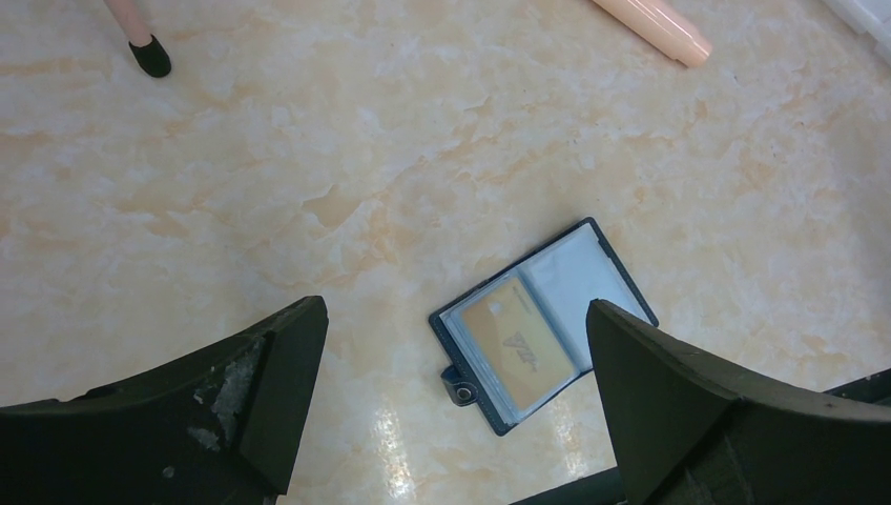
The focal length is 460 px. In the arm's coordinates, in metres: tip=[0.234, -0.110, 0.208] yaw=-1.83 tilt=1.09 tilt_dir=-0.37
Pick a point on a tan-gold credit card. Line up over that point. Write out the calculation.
Tan-gold credit card: pixel (505, 323)
Spot straight below the gripper: (399, 331)
Gap right in the image ≈ 0.078 m
Gap up in the image ≈ 0.006 m
Image right, in the arm's axes = (cos(yaw), sin(yaw)) = (cos(-1.83), sin(-1.83)) = (-0.256, -0.967)
Image up, in the arm's axes = (-sin(yaw), cos(yaw)) = (0.967, -0.256)
Move = gap right × image right + gap up × image up = 0.078 × (-0.256, -0.967) + 0.006 × (0.967, -0.256) = (-0.014, -0.077) m
New position = tip + move = (0.234, -0.110) + (-0.014, -0.077) = (0.220, -0.187) m
Length of the move = √((-0.014)² + (-0.077)²) = 0.078 m
Already lined up (within 0.02 m)? 0.078 ≥ 0.02, so no
